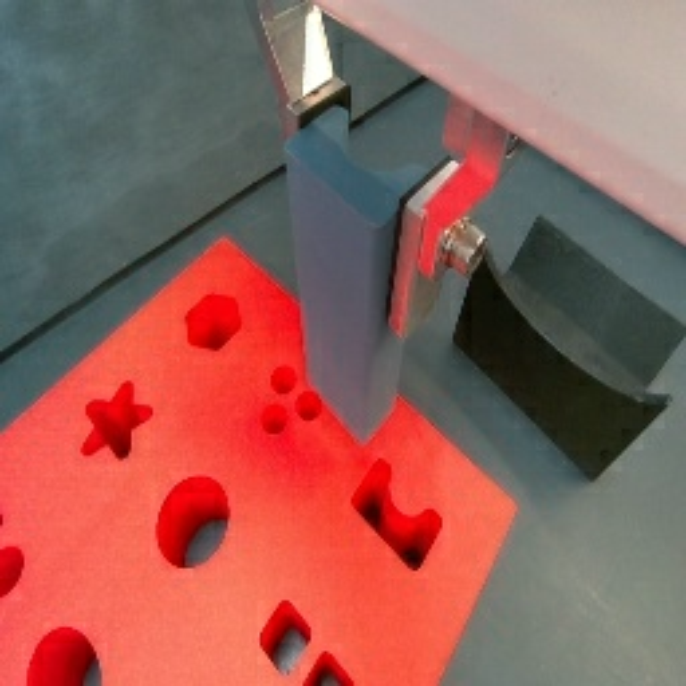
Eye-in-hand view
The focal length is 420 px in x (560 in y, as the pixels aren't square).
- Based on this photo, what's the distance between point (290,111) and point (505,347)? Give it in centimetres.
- approx. 21.2 cm
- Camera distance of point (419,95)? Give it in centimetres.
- approx. 48.3 cm
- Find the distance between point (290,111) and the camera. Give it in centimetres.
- approx. 12.6 cm
